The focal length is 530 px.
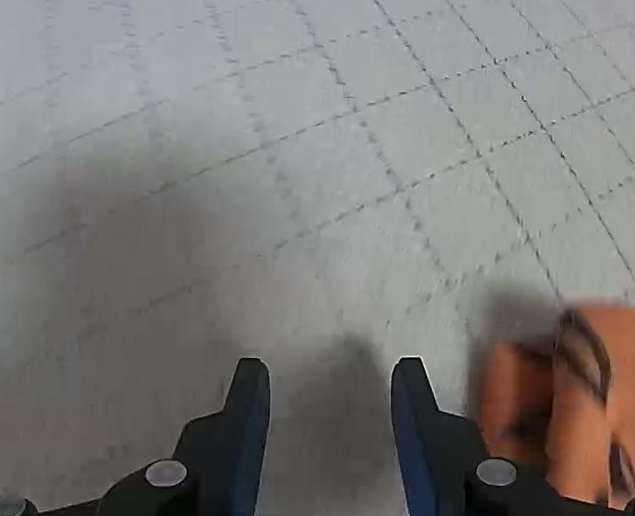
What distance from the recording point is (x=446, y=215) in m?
0.157

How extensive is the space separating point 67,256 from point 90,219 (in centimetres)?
1.3

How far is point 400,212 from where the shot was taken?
15.6 centimetres

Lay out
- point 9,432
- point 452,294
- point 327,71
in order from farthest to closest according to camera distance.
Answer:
1. point 327,71
2. point 452,294
3. point 9,432

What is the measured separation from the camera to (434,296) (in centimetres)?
14.5

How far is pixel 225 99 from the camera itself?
16.8cm

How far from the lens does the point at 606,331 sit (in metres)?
0.106

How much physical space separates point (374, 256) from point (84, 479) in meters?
0.099

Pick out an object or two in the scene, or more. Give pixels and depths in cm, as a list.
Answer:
- bed (242, 32): 18.2 cm

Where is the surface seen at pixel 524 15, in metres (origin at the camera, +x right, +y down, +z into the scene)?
(0.091, -0.106, 0.204)

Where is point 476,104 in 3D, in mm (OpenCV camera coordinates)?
(56, -54, 178)

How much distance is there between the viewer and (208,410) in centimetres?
12.8

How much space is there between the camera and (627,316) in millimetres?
110

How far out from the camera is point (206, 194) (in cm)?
15.3

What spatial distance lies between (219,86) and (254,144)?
1.08 inches

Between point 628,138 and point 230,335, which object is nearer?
point 230,335

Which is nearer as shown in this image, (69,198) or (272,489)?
(272,489)

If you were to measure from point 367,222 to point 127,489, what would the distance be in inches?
4.03
